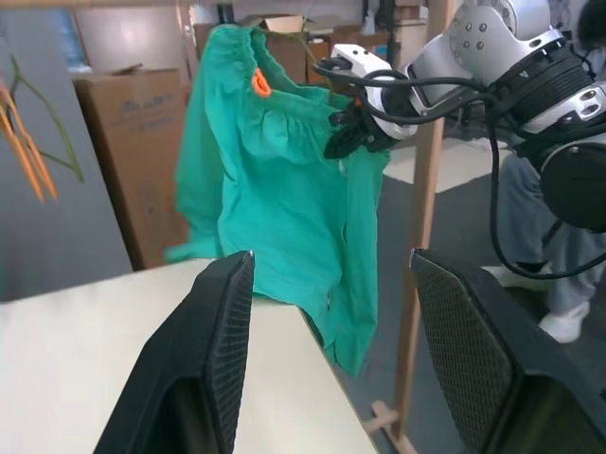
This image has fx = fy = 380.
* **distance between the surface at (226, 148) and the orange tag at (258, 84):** 84 millimetres
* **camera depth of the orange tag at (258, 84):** 436 millimetres
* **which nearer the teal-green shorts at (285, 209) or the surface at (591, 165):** The surface at (591, 165)
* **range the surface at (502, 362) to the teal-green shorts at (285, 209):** 445 millimetres
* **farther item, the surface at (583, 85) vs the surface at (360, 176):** The surface at (360, 176)
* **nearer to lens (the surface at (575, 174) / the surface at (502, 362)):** The surface at (502, 362)
